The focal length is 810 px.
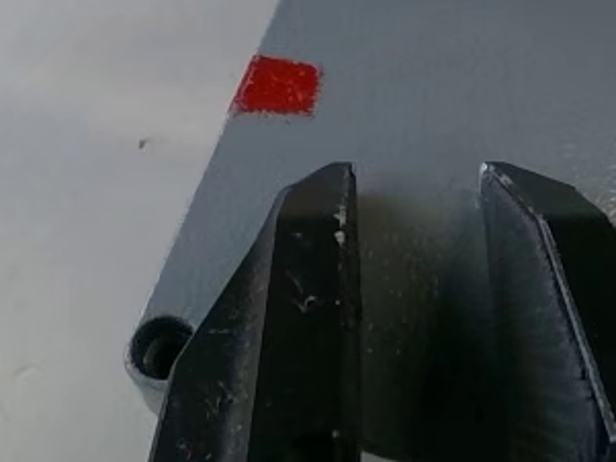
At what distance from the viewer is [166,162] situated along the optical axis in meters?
0.172

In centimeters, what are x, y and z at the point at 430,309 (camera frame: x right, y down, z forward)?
(1.5, 0.9, 9.7)

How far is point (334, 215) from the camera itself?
8.4 centimetres

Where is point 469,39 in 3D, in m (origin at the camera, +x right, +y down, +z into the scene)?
(0.024, -0.028, 0.114)

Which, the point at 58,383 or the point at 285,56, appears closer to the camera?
the point at 285,56

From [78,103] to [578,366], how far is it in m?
0.141

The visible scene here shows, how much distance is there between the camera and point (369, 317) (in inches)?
3.79

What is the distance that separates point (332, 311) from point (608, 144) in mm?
56

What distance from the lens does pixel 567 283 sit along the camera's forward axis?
0.238 ft

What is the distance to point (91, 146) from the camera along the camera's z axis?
0.175 meters

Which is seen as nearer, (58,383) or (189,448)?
(189,448)

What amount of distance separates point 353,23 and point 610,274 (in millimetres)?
59

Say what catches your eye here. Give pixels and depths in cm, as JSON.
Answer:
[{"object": "lid", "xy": [506, 129], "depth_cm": 10.7}]

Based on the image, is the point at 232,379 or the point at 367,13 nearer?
the point at 232,379

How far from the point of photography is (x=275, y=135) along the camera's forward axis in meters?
0.109

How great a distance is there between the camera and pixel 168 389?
2.70 inches

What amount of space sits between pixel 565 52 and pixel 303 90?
0.038 metres

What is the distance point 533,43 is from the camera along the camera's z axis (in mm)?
113
